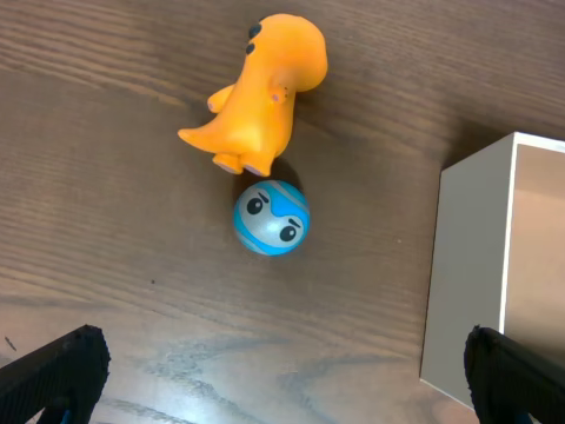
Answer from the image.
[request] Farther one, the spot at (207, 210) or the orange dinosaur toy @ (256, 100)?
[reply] spot at (207, 210)
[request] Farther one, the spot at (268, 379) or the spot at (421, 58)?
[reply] spot at (421, 58)
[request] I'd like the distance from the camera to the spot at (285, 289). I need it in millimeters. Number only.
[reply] 324
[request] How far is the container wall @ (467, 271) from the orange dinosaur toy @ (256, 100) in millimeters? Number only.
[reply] 201
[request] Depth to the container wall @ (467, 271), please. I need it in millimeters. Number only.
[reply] 281
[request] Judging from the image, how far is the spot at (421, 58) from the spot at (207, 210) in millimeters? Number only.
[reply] 253
